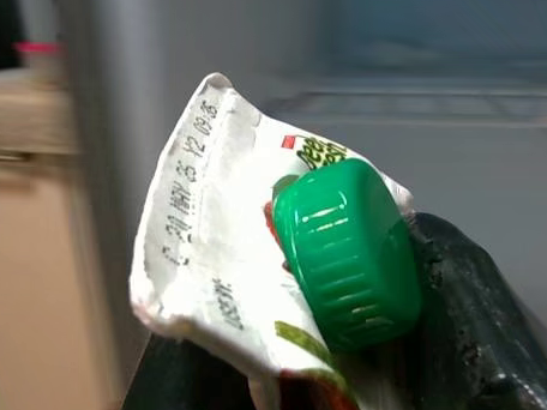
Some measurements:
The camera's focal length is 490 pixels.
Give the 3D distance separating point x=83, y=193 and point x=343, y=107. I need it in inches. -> 6.1 in.
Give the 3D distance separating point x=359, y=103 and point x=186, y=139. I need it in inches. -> 8.7 in.
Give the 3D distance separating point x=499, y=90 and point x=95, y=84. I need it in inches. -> 10.1 in.
